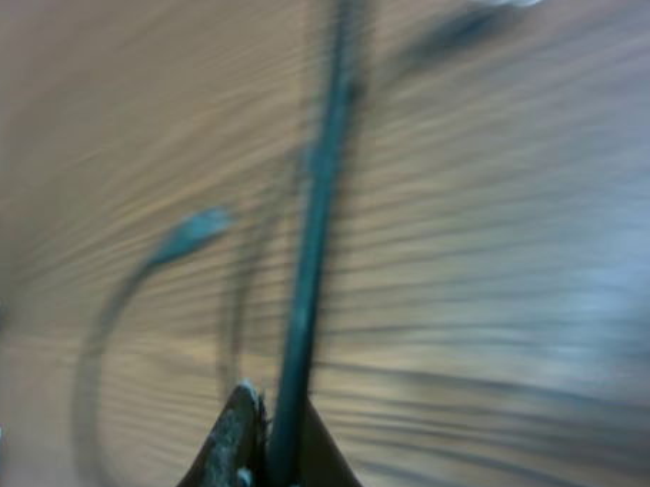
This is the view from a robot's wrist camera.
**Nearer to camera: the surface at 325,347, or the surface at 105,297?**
It looks like the surface at 325,347 is nearer.

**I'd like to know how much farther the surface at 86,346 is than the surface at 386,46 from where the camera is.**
Something like 71 millimeters.

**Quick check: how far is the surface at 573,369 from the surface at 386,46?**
Best guess: 133 millimeters.

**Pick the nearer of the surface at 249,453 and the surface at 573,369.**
Looks like the surface at 249,453.

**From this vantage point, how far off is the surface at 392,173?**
About 174 millimeters from the camera.

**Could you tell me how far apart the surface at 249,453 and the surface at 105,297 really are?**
It's about 221 millimeters.

